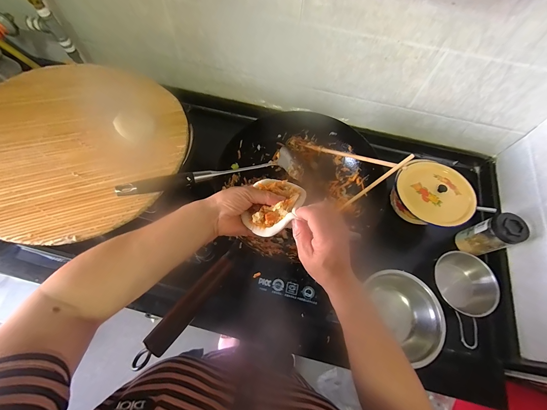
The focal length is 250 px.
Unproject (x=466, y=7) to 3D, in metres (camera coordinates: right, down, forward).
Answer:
(0.327, -0.335, 0.421)

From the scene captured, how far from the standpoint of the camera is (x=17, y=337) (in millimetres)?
218

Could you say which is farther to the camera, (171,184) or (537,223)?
(537,223)

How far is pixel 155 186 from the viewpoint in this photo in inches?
16.09

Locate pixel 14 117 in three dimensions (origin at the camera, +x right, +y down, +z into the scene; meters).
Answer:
(-0.508, -0.172, 0.488)

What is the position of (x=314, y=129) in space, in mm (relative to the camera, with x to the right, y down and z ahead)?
(92, -169, 556)

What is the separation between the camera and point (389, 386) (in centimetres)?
28.8

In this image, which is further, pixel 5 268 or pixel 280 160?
pixel 5 268

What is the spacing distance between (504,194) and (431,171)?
21.1 centimetres

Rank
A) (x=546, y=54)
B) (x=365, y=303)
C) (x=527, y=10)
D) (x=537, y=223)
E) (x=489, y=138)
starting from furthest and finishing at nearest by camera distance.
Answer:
(x=489, y=138), (x=537, y=223), (x=546, y=54), (x=527, y=10), (x=365, y=303)

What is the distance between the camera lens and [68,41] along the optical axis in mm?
609

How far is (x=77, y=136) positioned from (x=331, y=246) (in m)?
0.536

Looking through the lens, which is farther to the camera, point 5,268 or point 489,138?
point 489,138

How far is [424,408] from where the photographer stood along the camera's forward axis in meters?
0.272

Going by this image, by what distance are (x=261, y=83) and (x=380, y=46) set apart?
28.5 cm

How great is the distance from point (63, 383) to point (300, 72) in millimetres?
651

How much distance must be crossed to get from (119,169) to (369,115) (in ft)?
1.994

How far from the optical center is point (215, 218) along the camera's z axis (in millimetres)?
334

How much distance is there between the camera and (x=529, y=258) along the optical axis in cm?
51.3

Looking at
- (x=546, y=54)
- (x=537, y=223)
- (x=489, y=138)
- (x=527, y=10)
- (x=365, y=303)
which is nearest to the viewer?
(x=365, y=303)

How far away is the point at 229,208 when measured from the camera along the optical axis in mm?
336

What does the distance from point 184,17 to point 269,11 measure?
0.197 m

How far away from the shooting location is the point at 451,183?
1.881 ft
